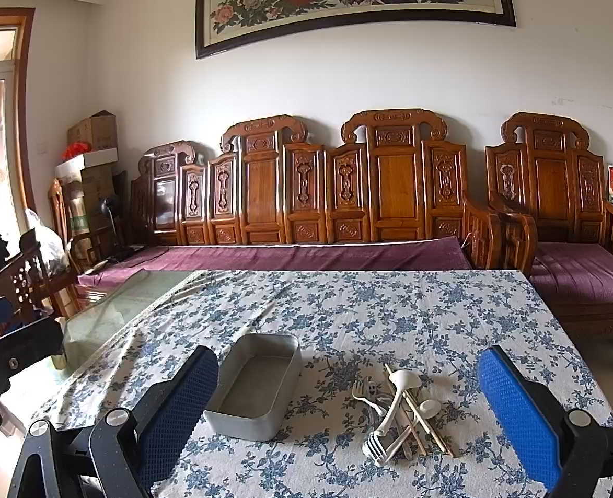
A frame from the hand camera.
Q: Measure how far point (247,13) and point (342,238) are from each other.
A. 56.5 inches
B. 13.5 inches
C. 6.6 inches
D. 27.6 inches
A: A
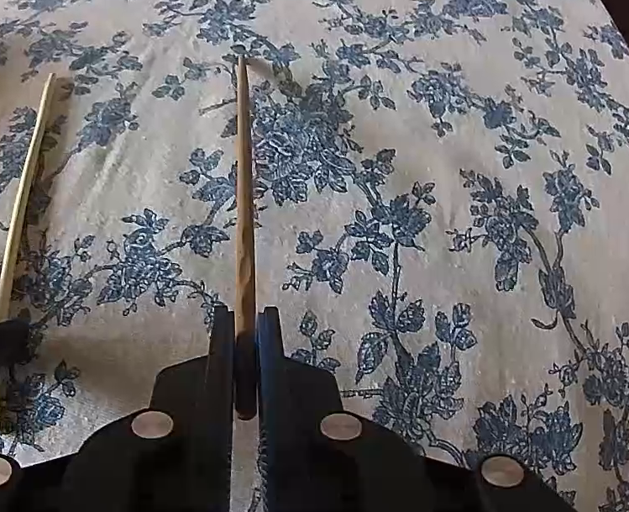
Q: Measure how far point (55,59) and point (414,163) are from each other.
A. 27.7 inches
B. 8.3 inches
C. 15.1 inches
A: B
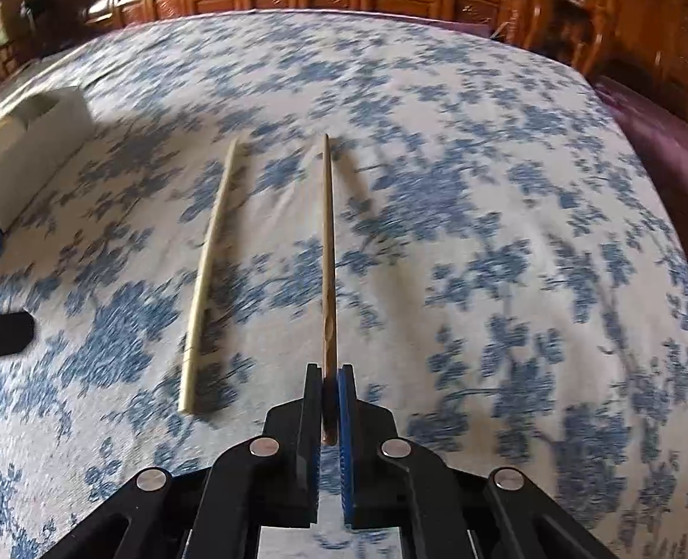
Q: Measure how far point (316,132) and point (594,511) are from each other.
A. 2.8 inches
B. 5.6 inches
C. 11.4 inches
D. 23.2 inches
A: C
